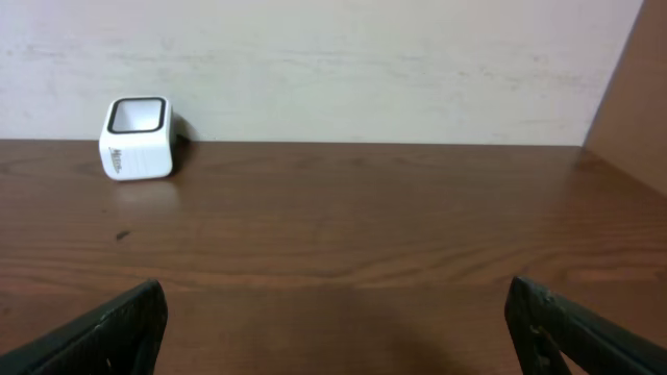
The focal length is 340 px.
Is it point <153, 158> or point <479, 236> that's farther from the camera? Use a full sentence.
Answer: Of point <153, 158> and point <479, 236>, the one farther from the camera is point <153, 158>.
Is it point <283, 214> or point <365, 59> that's farther from the camera? Use a full sentence.
Answer: Of point <283, 214> and point <365, 59>, the one farther from the camera is point <365, 59>.
Is it point <522, 338> or point <527, 24> that's farther from the camera? Use a full sentence.
Answer: Of point <522, 338> and point <527, 24>, the one farther from the camera is point <527, 24>.
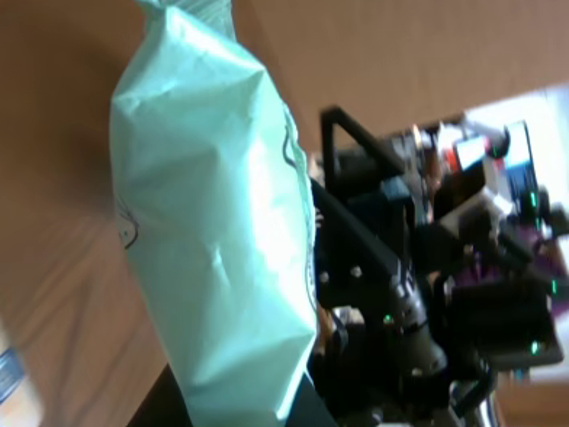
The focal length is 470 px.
Is it point <266, 176> or point <447, 190> that's farther from the camera? Use a full sentence.
Answer: Of point <266, 176> and point <447, 190>, the one farther from the camera is point <447, 190>.
Is it point <45, 360> or point <237, 18> that's farther from the camera? Use a full sentence.
Answer: Of point <45, 360> and point <237, 18>, the one farther from the camera is point <237, 18>.
Is it point <163, 289> or point <52, 276> that's farther from the camera? Use a full sentence.
Answer: Of point <163, 289> and point <52, 276>, the one farther from the camera is point <52, 276>.
